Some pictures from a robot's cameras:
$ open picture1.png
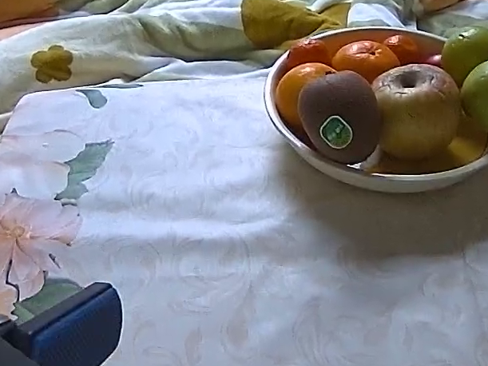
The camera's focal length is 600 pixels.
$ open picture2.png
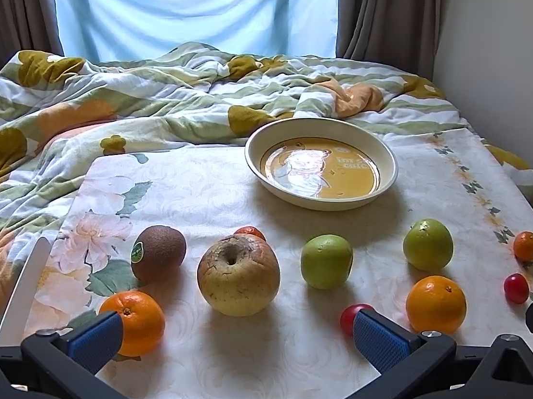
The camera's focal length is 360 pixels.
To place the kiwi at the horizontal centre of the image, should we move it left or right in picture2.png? right
